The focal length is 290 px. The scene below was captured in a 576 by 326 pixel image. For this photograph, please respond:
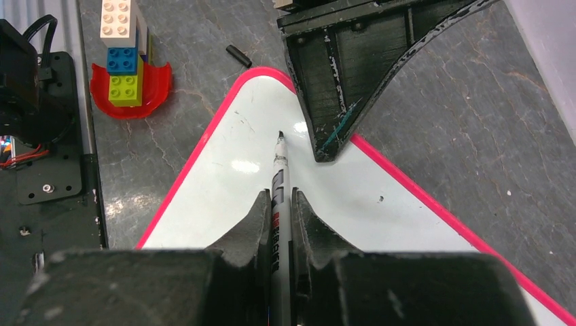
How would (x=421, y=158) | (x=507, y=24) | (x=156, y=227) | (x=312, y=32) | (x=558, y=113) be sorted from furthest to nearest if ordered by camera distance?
(x=507, y=24), (x=558, y=113), (x=421, y=158), (x=156, y=227), (x=312, y=32)

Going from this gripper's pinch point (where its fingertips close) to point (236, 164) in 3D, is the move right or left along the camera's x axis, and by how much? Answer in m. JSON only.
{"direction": "left", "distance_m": 0.036}

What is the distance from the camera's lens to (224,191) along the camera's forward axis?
0.755ft

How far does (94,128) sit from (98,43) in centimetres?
12.8

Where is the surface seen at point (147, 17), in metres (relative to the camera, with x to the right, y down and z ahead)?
(-0.204, -0.215, 0.428)

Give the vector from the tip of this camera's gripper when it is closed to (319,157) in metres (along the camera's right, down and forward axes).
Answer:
(0.022, -0.021, 0.036)

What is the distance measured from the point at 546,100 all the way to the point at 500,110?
0.301ft

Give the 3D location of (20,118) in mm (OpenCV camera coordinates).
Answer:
(-257, -44, 280)

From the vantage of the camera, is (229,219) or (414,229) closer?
(414,229)

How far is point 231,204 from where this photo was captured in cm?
23.2

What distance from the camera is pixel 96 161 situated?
0.371 metres

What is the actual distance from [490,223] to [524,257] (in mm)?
64

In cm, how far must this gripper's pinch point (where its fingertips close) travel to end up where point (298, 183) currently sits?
5.8

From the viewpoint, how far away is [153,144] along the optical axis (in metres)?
0.384

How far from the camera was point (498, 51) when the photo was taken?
19.45 inches

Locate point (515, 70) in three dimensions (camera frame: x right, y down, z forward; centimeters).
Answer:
(38.4, -15.7, 48.9)

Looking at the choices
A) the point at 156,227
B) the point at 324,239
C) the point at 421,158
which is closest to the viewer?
the point at 324,239

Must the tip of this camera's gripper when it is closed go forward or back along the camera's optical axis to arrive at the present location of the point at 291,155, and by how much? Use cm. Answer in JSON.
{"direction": "forward", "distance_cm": 5.3}

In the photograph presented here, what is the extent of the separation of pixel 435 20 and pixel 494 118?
1.377ft

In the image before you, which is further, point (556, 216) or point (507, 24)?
point (507, 24)

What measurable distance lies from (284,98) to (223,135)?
0.181 feet

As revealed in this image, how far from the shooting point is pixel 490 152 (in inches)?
17.48

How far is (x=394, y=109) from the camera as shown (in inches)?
17.40

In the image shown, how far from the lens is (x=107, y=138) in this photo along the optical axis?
37.9cm

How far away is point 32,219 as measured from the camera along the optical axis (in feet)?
1.118

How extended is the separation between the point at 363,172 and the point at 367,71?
0.066 metres

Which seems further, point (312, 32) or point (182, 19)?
point (182, 19)
